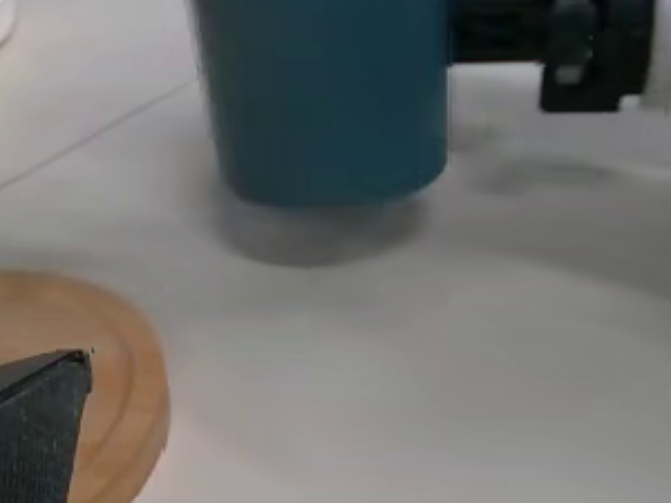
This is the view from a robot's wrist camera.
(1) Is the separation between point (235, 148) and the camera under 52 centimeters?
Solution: yes
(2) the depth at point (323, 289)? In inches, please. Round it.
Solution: ~11 inches
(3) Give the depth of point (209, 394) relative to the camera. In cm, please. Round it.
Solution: ~24 centimeters
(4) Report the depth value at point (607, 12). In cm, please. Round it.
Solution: ~28 centimeters
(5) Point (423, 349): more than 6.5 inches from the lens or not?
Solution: yes
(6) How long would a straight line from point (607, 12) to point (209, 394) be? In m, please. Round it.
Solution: ~0.17 meters
